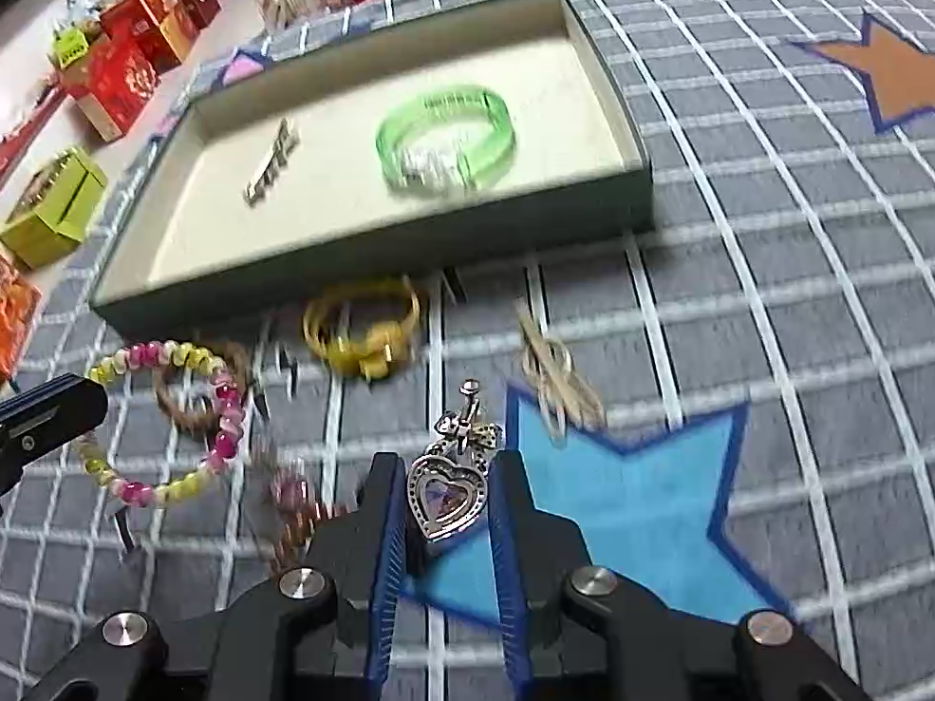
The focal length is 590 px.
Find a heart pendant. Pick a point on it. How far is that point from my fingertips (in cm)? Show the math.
Where the fingertips would meet: pixel (446, 488), depth: about 12.9 cm
Heart pendant: pixel (444, 493), depth: about 13.2 cm
Forward = object depth - fingertip depth = 13.2 - 12.9 = 0.3 cm
Right of the fingertips: about 0.0 cm
Down from the fingertips: about 0.2 cm
Total distance = sqrt(forward^2 + right^2 + down^2) = sqrt(0.3^2 + 0.0^2 + 0.2^2) = 0.4 cm
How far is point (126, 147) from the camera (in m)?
1.894
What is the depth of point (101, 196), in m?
1.706
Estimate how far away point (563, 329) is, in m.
0.226
